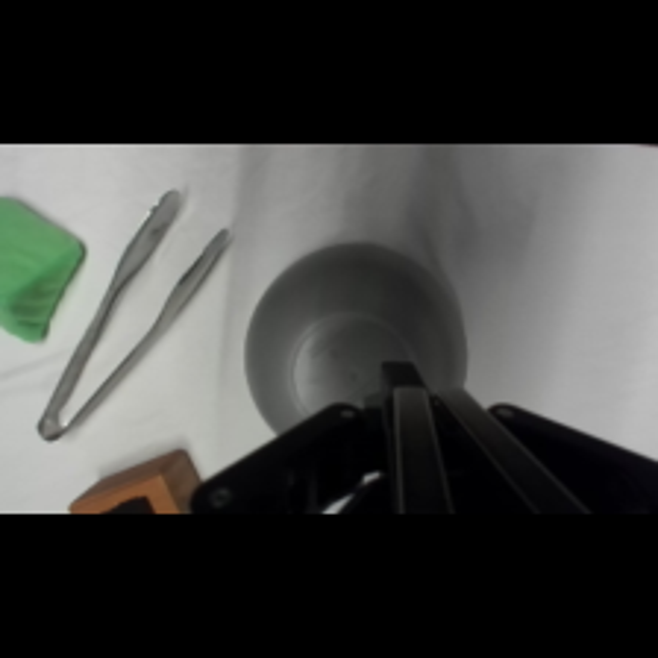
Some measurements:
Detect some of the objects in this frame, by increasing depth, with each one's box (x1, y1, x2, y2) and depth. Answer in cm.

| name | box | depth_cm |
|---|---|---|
| gray bowl | [247, 244, 467, 432] | 22.8 |
| green cloth | [0, 197, 85, 344] | 26.2 |
| orange wooden block | [70, 449, 200, 514] | 27.4 |
| metal tongs | [38, 191, 229, 441] | 30.4 |

